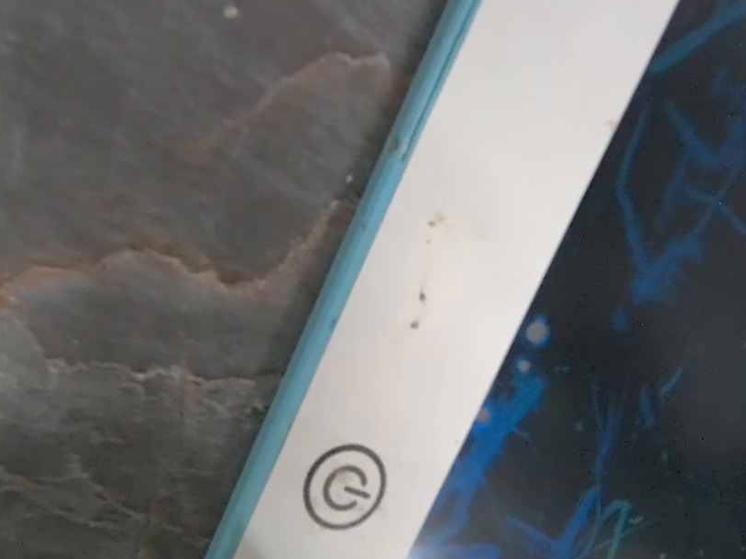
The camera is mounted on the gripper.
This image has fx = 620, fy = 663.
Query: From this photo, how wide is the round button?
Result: 13 mm
